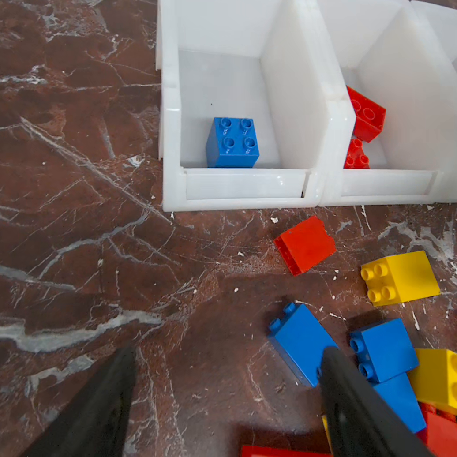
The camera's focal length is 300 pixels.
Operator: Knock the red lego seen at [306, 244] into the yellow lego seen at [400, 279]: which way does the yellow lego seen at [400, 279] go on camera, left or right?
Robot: Right.
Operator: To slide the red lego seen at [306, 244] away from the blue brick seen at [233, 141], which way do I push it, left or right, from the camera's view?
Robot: Right.
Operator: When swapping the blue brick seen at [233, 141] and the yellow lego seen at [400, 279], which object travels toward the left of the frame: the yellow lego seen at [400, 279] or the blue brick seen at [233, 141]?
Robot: The yellow lego.
